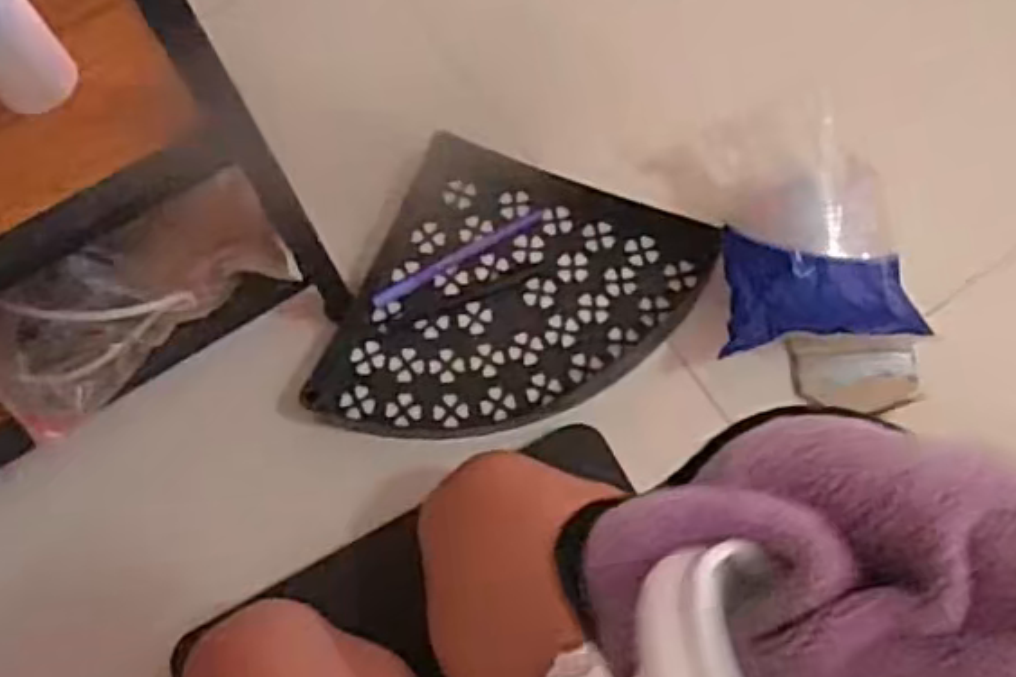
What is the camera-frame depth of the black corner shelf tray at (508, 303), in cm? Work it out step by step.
Edges: (548, 171), (408, 439)
Real size across the line of sight ~ 24.6 cm
Apparent size = sqrt((548 - 408)**2 + (439 - 171)**2) = 302 px
Focal length ~ 1000 px
Distance = focal length * real size / apparent size = 1000 * 24.6 / 302 = 81.5 cm
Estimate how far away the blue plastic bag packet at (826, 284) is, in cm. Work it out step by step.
Edges: (727, 329), (932, 331)
Real size across the line of sight ~ 15.1 cm
Apparent size = sqrt((932 - 727)**2 + (331 - 329)**2) = 205 px
Distance = focal length * real size / apparent size = 1000 * 15.1 / 205 = 73.7 cm
